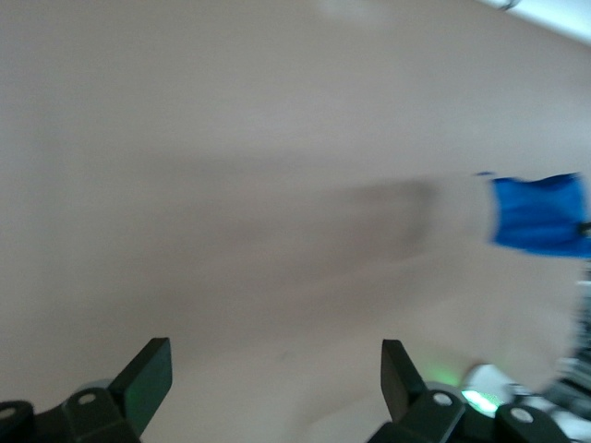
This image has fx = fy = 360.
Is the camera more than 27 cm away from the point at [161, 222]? Yes.
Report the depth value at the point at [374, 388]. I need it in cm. 80.7
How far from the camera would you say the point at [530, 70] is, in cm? 90.9
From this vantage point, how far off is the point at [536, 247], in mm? 637
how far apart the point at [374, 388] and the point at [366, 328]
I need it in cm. 16.3
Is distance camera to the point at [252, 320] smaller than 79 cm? Yes.
